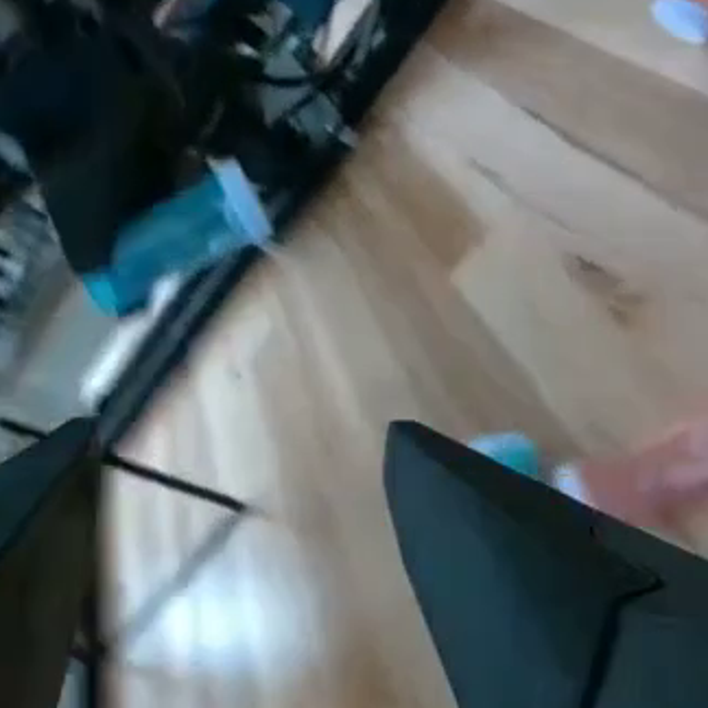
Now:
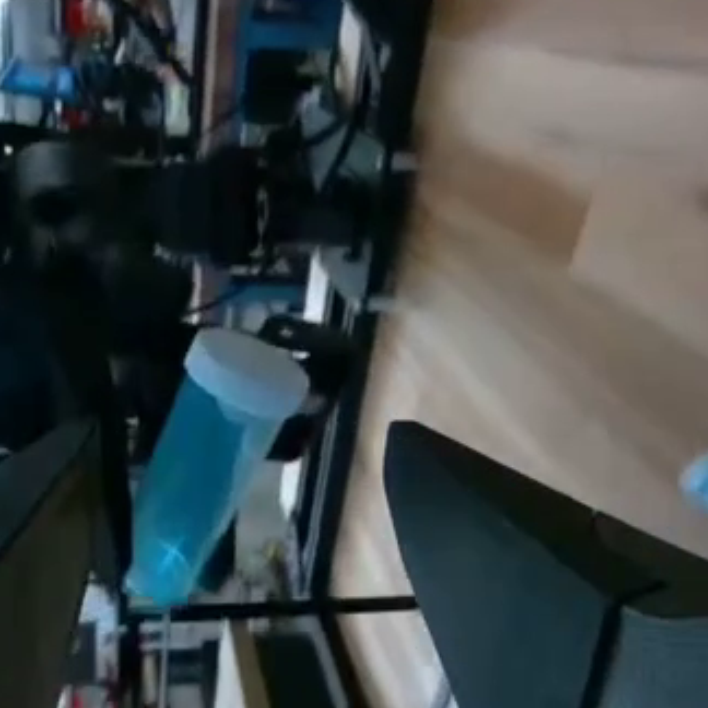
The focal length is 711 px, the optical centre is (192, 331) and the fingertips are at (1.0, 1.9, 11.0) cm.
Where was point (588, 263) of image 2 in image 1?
[466, 276]
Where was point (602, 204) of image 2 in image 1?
[498, 236]
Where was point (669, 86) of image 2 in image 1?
[590, 170]
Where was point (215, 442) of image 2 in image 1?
[200, 231]
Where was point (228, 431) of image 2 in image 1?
[217, 228]
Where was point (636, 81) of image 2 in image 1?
[570, 158]
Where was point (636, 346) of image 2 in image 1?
[472, 349]
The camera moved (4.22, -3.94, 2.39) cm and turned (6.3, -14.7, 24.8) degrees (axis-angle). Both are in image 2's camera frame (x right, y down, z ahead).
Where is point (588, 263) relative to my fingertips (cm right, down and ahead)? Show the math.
In image 1: (466, 276)
Lens distortion: small
Corrected for the turn = (466, 276) rotated by (-6.3, 14.7, -24.8) degrees = (652, 184)
Parallax in y = 184 - 263 = -79 px
Pixels from centre = 184 - 331 = -147 px
Depth = (focal length * move down - pixels from centre * move ahead) / parallax = (711 * (-3.94) - (-147) * 2.39) / (-79) = (-2801.34 - (-351.33)) / (-79) = -2450.01 / (-79) = 31.0 cm
Right of the camera: about 17.5 cm
Down from the camera: about -3.0 cm
From the fingertips = (right, down, depth) - fingertips = (17.5, -3.0, 31.0) - (1.0, 1.9, 11.0) = (16.5, -4.9, 20.0) cm
Is that point where the fingertips would close? no
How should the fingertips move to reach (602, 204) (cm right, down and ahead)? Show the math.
In image 1: (498, 236)
Lens distortion: small
Corrected for the turn = (498, 236) rotated by (-6.3, 14.7, -24.8) degrees = (666, 128)
Parallax in y = 128 - 204 = -76 px
Pixels from centre = 128 - 331 = -203 px
Depth = (focal length * move down - pixels from centre * move ahead) / parallax = (711 * (-3.94) - (-203) * 2.39) / (-76) = (-2801.34 - (-485.17)) / (-76) = -2316.17 / (-76) = 30.5 cm
Right of the camera: about 17.8 cm
Down from the camera: about -5.5 cm
From the fingertips = (right, down, depth) - fingertips = (17.8, -5.5, 30.5) - (1.0, 1.9, 11.0) = (16.8, -7.4, 19.5) cm
Is that point where the fingertips would close? no
